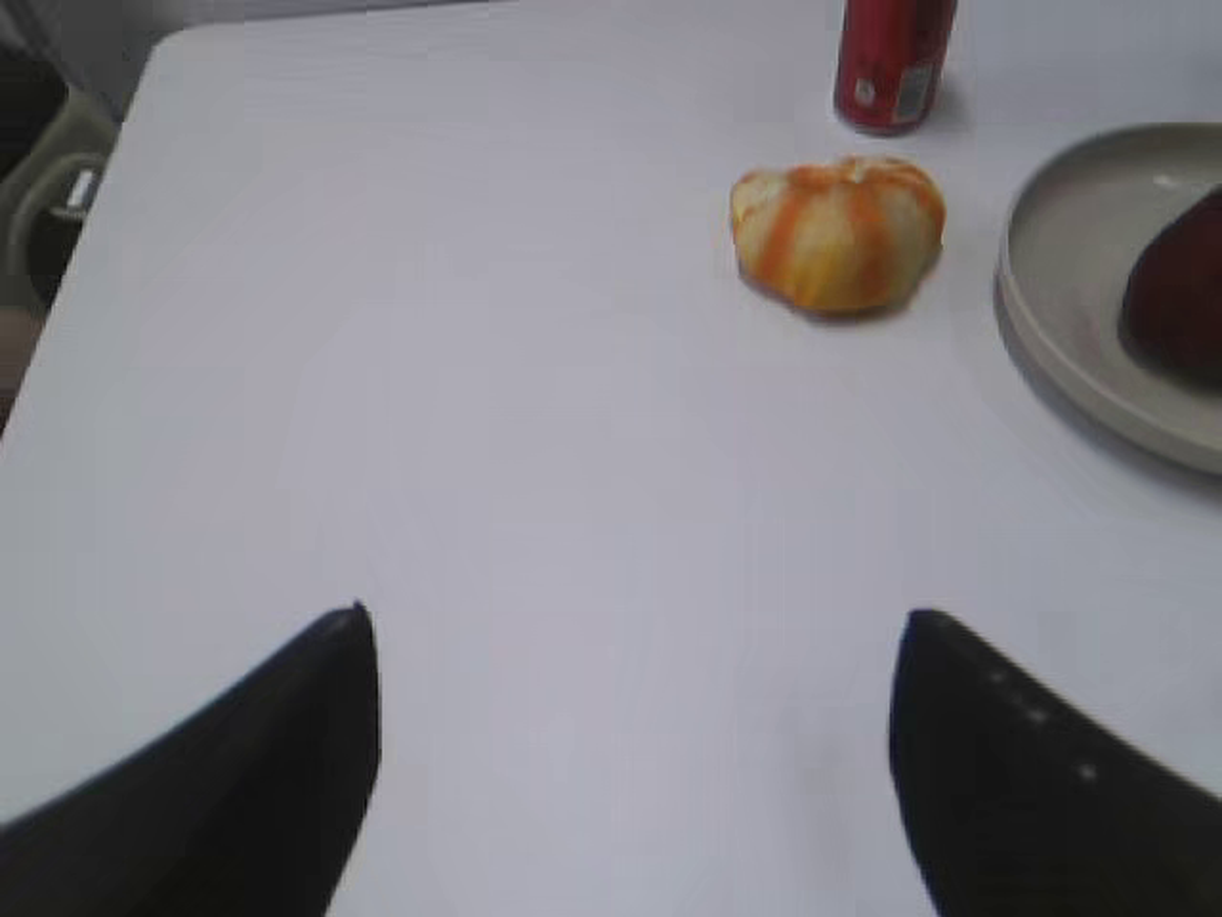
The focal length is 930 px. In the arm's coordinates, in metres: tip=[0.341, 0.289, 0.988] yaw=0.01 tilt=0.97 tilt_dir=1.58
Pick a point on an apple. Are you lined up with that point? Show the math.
Apple: at (1175, 287)
Spot straight below the gripper: below the image
Error right in the image ≈ 0.223 m
Error up in the image ≈ 0.230 m
Image right, in the arm's axes = (cos(yaw), sin(yaw)) = (cos(0.01), sin(0.01)) = (1.000, 0.010)
Image up, in the arm's axes = (-sin(yaw), cos(yaw)) = (-0.010, 1.000)
Move = error right × image right + error up × image up = 0.223 × (1.000, 0.010) + 0.230 × (-0.010, 1.000) = (0.221, 0.232) m
New position = tip + move = (0.341, 0.289) + (0.221, 0.232) = (0.562, 0.521) m
Length of the move = √(0.221² + 0.232²) = 0.320 m
Lined up (within 0.02 m)? 0.320 ≥ 0.02, so no
